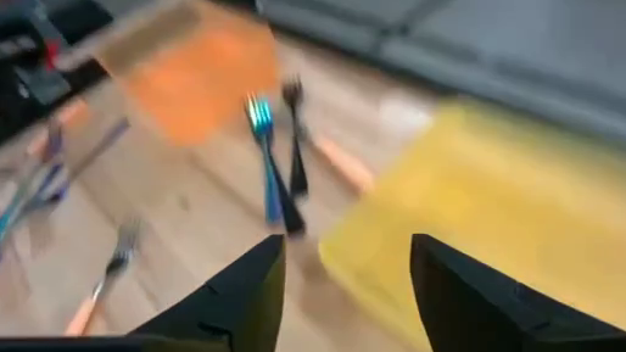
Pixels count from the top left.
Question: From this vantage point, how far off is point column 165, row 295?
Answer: Relative to the camera, point column 165, row 295 sits at a depth of 0.302 m.

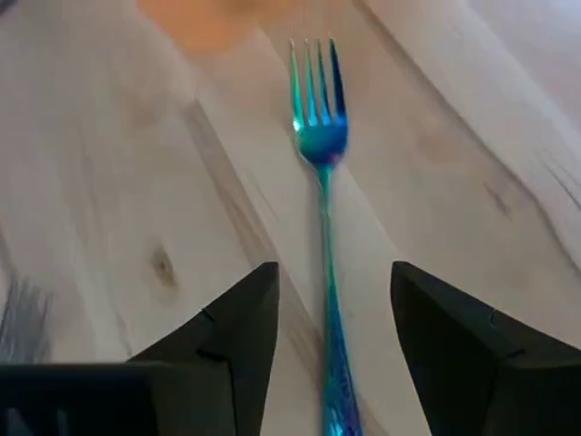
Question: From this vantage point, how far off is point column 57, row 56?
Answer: Relative to the camera, point column 57, row 56 sits at a depth of 0.219 m.

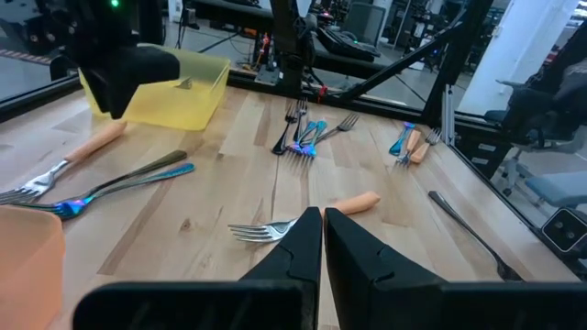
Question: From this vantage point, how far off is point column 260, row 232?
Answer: Relative to the camera, point column 260, row 232 sits at a depth of 0.307 m.

